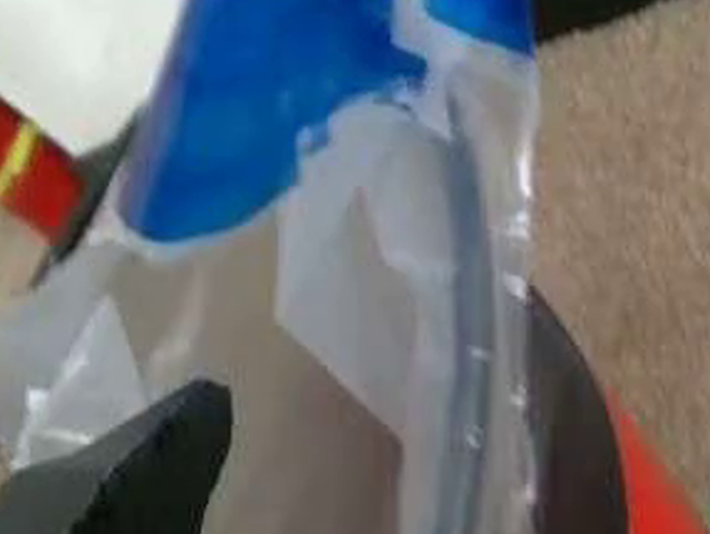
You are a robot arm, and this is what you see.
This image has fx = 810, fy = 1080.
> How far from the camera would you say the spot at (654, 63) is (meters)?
0.494 m
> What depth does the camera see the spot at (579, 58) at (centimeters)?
53.9 cm
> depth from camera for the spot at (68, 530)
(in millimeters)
83 mm
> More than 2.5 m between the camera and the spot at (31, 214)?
no
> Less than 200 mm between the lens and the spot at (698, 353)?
no
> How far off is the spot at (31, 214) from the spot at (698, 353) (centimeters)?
82.9 cm
